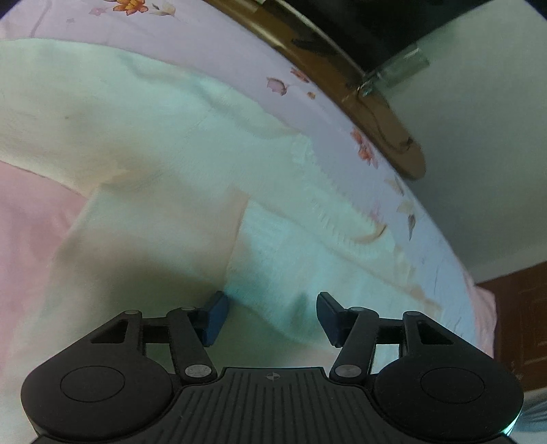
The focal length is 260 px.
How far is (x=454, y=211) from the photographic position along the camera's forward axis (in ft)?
3.88

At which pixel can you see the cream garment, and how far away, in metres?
[143, 143], 0.143 metres

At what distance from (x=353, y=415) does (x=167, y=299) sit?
0.364ft

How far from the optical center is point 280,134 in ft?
0.76

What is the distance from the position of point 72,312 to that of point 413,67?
3.403 ft

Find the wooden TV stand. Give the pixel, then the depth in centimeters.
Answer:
(376, 113), 74.9 centimeters

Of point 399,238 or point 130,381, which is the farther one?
point 399,238

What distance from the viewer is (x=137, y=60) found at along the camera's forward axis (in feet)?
0.51

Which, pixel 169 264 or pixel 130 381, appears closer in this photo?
pixel 130 381

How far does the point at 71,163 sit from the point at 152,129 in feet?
0.20

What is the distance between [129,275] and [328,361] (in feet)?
0.52

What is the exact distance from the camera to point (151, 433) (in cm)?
3.6

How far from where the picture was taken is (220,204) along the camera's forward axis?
0.17 metres

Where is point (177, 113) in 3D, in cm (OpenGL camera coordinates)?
(-7.2, 9.3, -16.6)

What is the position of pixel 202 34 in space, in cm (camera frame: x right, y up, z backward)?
(-8.2, 23.3, -21.8)

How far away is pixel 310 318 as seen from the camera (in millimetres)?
185

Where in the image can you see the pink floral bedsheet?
[30,212]

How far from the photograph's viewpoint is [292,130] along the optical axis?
24.5cm

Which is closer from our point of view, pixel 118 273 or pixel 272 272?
pixel 118 273

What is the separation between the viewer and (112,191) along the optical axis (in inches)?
4.80
